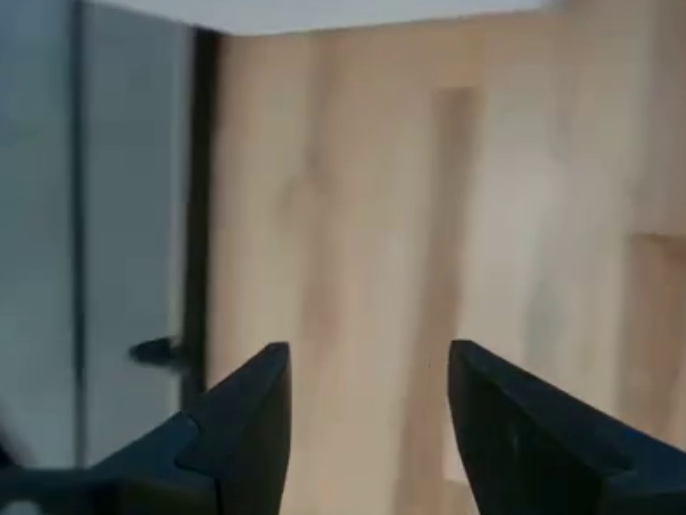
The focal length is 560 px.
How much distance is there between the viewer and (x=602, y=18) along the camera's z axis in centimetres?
33.1

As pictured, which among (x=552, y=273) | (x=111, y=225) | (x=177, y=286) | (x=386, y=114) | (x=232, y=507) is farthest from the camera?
(x=111, y=225)

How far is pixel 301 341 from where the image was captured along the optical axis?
450 mm

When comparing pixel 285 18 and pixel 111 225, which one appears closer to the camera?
pixel 285 18

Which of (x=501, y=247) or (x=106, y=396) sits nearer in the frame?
(x=501, y=247)

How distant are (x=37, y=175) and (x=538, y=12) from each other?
2085 millimetres

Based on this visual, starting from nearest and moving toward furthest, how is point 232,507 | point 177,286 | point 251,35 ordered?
point 232,507, point 251,35, point 177,286

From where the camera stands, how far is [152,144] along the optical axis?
171.1 cm

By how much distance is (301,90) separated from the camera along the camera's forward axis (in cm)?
43.3

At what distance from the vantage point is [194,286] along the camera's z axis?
1.603ft

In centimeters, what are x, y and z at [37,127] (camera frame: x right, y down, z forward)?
(-111.3, -47.4, 199.5)

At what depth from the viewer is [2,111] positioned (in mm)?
2100

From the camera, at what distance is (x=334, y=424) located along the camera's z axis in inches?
17.35

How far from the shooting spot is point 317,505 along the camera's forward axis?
45.5 centimetres

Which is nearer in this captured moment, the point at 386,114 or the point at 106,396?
the point at 386,114

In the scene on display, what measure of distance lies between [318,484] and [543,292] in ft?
0.785

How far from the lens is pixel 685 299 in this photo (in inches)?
12.60

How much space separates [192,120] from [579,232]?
31.8 centimetres

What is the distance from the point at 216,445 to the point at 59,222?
2159 millimetres

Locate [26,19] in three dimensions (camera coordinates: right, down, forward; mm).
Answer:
(-1146, -860, 1988)

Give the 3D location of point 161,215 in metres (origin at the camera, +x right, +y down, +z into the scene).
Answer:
(-0.561, -0.130, 1.710)

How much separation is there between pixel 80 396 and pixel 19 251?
2.022ft

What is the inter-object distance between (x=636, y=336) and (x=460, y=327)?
0.107 meters
